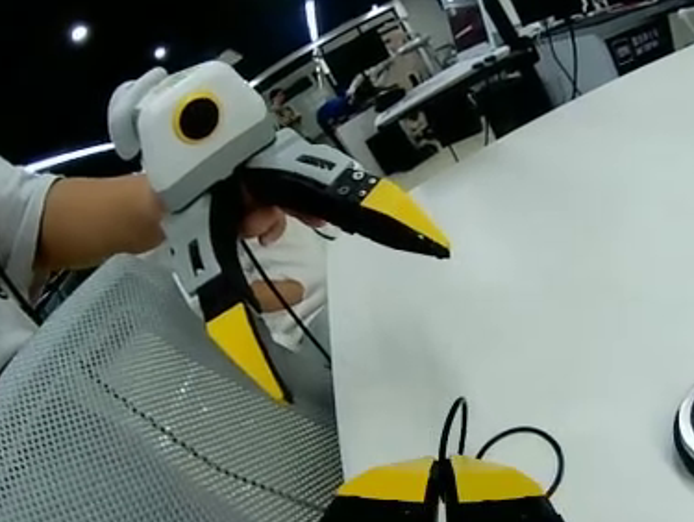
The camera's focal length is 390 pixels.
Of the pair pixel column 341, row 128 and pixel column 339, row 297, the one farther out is pixel column 341, row 128.
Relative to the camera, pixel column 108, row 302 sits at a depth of 22.4 centimeters.
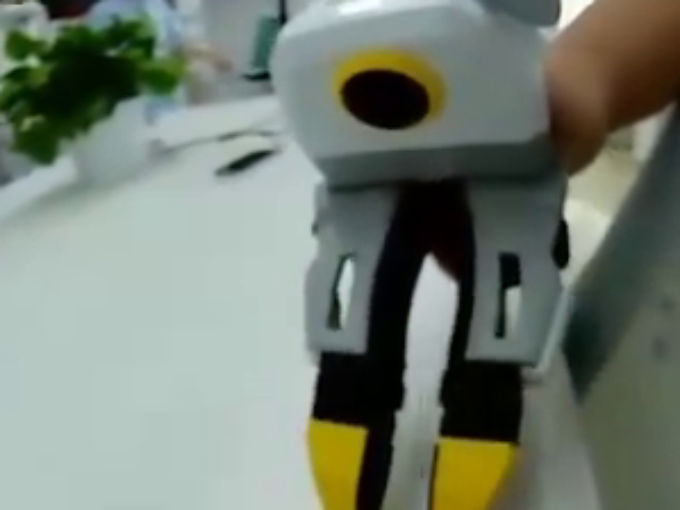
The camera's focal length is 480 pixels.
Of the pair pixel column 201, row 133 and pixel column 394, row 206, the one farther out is pixel column 201, row 133.
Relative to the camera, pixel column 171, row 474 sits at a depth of 17.4 centimeters.
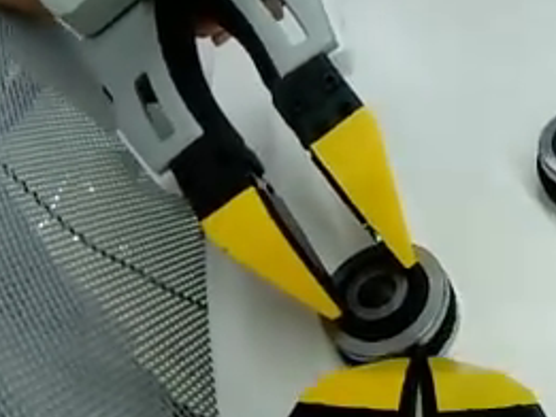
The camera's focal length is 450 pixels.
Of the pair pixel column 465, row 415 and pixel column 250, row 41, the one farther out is pixel column 250, row 41.
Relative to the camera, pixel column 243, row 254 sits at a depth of 13.3 centimeters.
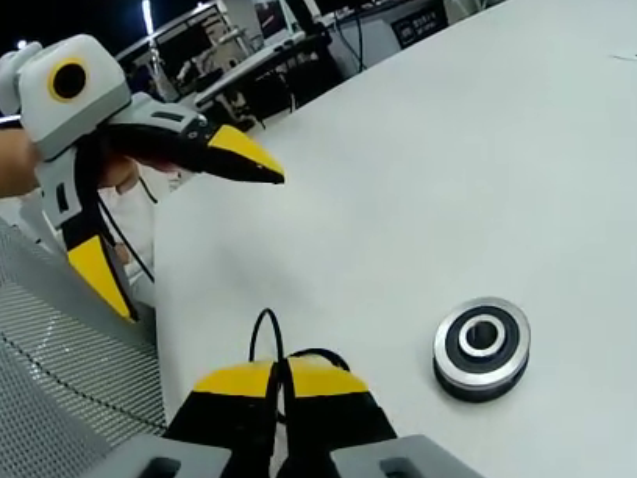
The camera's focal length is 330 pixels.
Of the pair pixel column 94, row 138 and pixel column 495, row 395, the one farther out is pixel column 94, row 138.
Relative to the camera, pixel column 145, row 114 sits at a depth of 18.6 centimeters.
